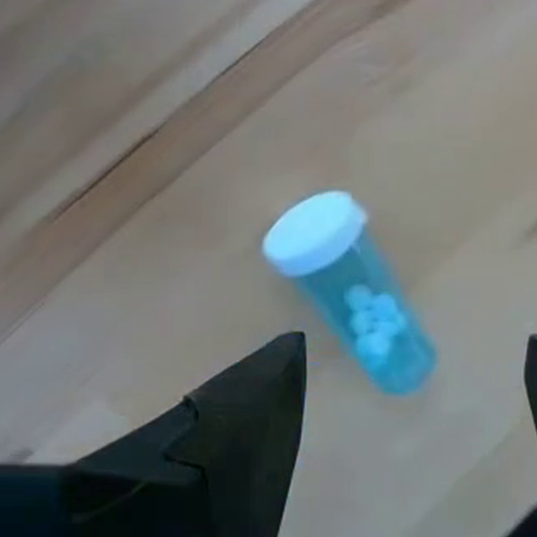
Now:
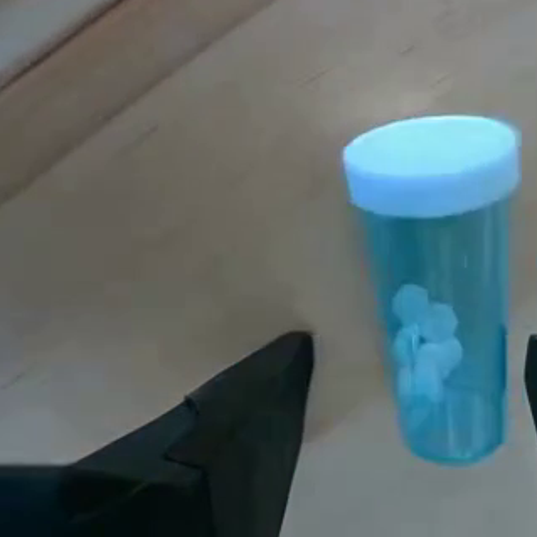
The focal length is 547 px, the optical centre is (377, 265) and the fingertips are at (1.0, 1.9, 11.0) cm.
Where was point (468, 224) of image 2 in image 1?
[347, 255]
